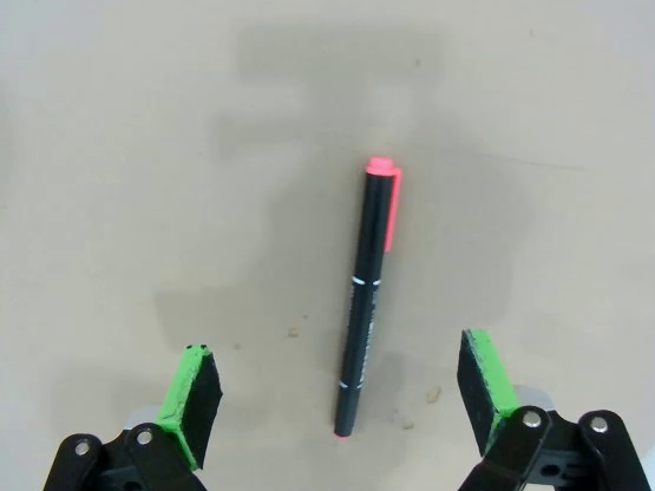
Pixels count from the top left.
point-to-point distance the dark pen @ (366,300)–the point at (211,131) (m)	0.090
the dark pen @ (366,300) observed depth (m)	0.170
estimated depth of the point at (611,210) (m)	0.177
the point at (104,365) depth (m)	0.185
